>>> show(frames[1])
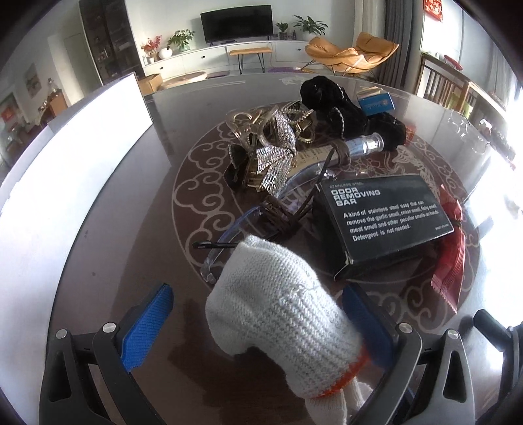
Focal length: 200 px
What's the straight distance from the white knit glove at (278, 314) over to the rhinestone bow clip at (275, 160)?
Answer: about 11.0cm
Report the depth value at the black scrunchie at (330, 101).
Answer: about 17.5cm
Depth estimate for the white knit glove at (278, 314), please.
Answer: about 7.0cm
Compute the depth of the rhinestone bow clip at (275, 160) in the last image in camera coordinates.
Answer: about 14.4cm
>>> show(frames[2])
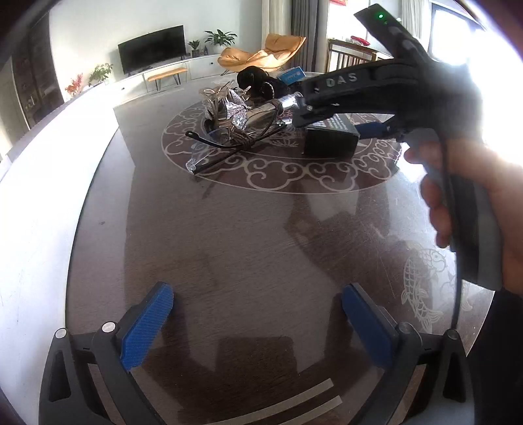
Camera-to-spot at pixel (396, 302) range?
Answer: about 11.1cm
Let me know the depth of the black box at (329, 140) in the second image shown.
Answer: about 18.1cm
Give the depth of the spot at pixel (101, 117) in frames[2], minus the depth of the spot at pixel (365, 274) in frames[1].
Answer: 8.2cm
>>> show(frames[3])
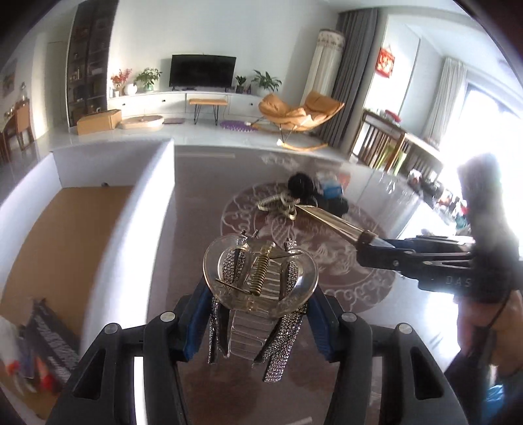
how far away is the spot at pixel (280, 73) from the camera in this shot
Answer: about 227.1cm
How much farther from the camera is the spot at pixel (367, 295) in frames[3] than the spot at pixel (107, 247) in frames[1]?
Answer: 12.6cm
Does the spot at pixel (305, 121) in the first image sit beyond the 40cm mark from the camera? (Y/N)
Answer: N
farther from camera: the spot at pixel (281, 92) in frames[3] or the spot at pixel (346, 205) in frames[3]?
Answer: the spot at pixel (281, 92) in frames[3]
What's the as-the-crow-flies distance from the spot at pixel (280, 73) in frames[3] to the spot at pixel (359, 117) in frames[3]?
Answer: about 128.1cm
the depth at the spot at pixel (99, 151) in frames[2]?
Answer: about 20.8cm
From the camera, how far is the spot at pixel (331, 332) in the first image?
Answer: about 6.6cm
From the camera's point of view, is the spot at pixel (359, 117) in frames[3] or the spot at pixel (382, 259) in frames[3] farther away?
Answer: the spot at pixel (359, 117) in frames[3]
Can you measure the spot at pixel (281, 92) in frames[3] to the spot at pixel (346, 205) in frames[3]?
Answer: about 283.5cm
